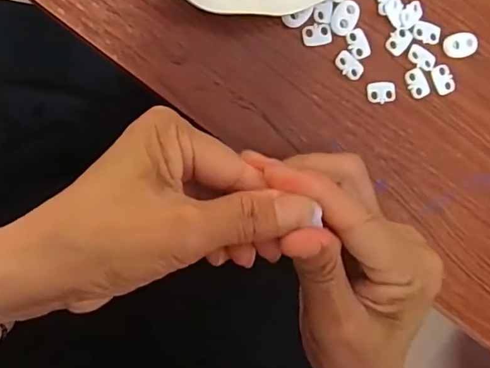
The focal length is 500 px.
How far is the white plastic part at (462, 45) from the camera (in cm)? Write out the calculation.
Endpoints: (442, 45), (478, 45)
Real span ≈ 2.3 cm
Span in pixels = 478 − 442 = 36 px
Depth = focal length × real span / span in pixels = 500 × 2.3 / 36 = 31.9 cm
